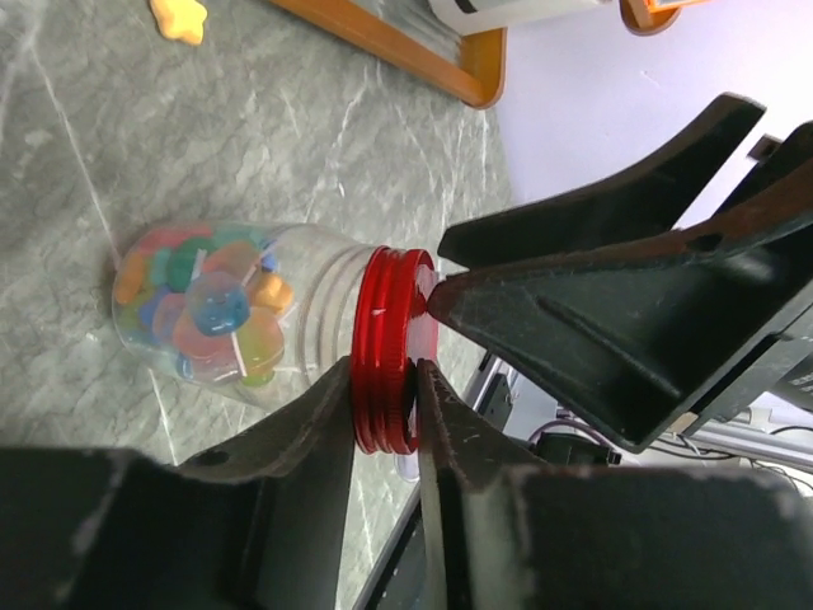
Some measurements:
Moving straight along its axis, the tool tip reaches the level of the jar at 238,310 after 3.0 centimetres.
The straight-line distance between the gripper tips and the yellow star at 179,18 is 18.0 centimetres.
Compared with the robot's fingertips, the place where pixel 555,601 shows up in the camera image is lower.
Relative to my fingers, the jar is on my left.
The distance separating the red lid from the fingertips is 1.8 centimetres.
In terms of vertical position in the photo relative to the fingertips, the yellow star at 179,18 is further up.
